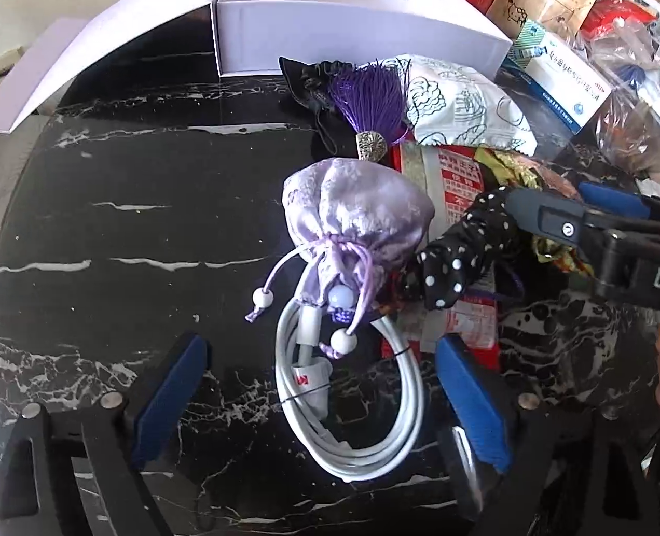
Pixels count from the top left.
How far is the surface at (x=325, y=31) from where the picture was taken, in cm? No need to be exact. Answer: 17 centimetres.
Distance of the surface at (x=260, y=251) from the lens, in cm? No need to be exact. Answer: 14 centimetres.
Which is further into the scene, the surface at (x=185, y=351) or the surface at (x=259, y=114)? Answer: The surface at (x=259, y=114).
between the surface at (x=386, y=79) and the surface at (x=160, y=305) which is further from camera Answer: The surface at (x=386, y=79).
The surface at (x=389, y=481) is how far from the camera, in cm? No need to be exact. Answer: 11 centimetres.
